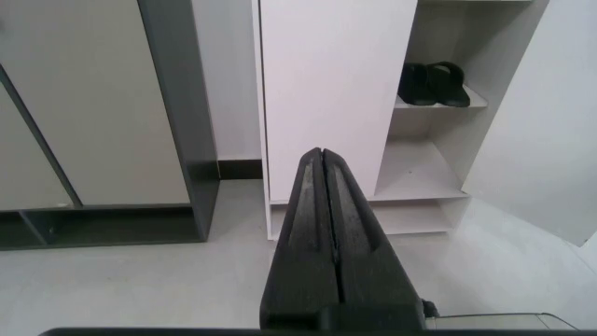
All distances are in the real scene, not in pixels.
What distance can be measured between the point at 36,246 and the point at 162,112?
0.555m

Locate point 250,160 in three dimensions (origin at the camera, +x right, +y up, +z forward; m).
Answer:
(-0.141, 0.037, 0.984)

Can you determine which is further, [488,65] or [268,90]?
[488,65]

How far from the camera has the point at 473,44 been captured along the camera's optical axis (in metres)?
0.715

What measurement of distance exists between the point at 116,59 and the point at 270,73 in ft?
0.833

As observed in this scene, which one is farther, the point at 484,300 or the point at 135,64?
the point at 484,300

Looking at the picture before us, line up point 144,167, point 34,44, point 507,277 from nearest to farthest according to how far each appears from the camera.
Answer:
1. point 34,44
2. point 144,167
3. point 507,277

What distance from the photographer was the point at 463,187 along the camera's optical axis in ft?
2.449

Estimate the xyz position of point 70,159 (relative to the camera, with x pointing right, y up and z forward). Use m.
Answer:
(-0.453, 0.025, 0.625)

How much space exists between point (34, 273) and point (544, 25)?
3.861 feet

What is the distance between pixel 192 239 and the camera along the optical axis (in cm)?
79.8

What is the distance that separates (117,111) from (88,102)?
4.8 centimetres

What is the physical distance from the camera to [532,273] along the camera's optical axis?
2.574ft

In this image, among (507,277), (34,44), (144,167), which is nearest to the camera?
(34,44)

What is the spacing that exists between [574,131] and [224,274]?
2.549 feet

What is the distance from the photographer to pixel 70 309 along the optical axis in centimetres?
68.6

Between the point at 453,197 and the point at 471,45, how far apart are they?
14.26 inches

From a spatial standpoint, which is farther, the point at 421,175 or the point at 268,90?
the point at 421,175

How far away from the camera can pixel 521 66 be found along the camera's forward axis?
1.821ft

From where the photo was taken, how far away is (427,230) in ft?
2.718

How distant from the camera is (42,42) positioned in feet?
1.597

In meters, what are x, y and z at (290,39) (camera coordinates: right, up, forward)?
(-0.007, 0.216, 0.505)

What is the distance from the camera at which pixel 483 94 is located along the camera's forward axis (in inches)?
26.53
